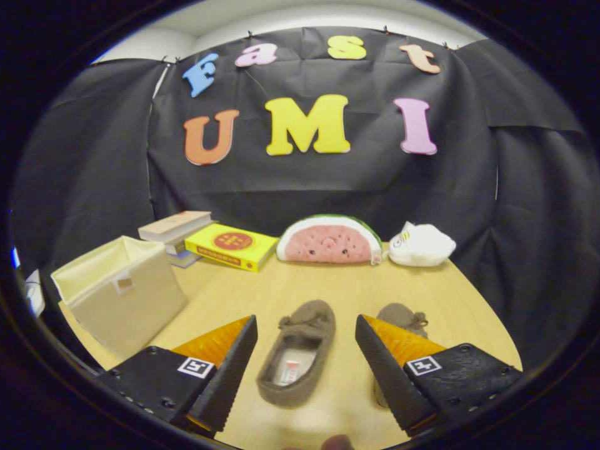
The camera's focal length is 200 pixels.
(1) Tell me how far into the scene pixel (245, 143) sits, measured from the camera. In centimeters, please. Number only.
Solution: 82.9
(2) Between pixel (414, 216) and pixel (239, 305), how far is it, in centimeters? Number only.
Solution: 77.8
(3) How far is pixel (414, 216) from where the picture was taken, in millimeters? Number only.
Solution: 776
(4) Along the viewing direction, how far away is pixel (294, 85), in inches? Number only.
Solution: 27.3
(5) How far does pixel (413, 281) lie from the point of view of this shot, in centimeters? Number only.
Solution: 43.5
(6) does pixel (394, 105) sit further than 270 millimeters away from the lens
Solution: yes
